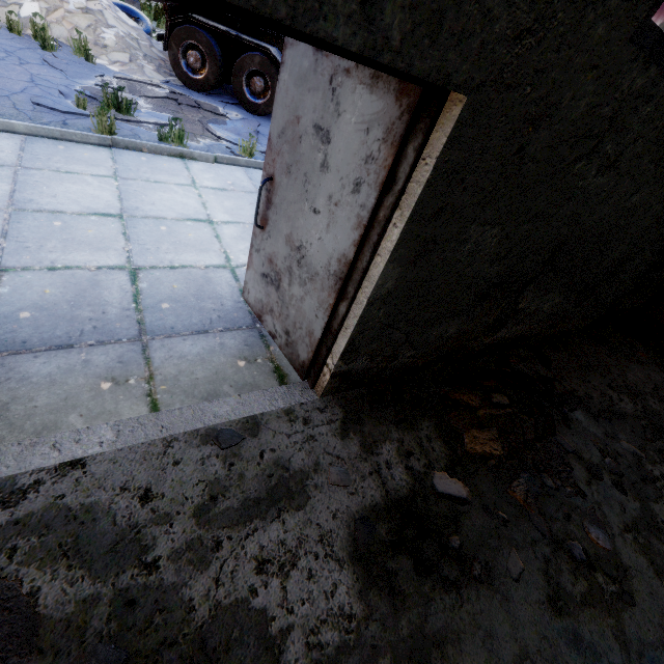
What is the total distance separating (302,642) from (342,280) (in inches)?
78.4

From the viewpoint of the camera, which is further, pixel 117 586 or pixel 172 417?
pixel 172 417

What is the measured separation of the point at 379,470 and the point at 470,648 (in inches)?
42.1

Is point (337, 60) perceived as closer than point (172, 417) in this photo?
Yes

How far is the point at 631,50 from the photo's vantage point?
5.18 feet

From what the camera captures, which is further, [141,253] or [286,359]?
[141,253]

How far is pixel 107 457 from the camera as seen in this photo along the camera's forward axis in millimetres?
2010

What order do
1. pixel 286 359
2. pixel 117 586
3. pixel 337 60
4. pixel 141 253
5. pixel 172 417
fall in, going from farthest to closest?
1. pixel 141 253
2. pixel 286 359
3. pixel 172 417
4. pixel 337 60
5. pixel 117 586

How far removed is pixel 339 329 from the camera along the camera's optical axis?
2.38 meters

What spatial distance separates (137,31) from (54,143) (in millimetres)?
7182

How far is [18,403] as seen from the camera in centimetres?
216

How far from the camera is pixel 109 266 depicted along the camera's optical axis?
328 cm

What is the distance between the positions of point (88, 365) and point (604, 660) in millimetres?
3967

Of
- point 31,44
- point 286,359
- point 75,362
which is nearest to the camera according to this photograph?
point 75,362

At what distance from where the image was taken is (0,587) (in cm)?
150

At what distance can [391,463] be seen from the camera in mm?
2580

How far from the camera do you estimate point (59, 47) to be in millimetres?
7734

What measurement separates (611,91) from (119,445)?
11.2 ft

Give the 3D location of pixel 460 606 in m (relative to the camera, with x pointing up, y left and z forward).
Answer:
(-1.68, -0.78, 2.03)

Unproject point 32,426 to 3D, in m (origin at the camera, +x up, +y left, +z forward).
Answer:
(-0.60, 1.88, 2.09)

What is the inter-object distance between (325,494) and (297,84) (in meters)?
2.66

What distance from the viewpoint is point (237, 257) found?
13.2ft

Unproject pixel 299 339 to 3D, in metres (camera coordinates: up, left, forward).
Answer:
(-0.06, 0.27, 2.76)
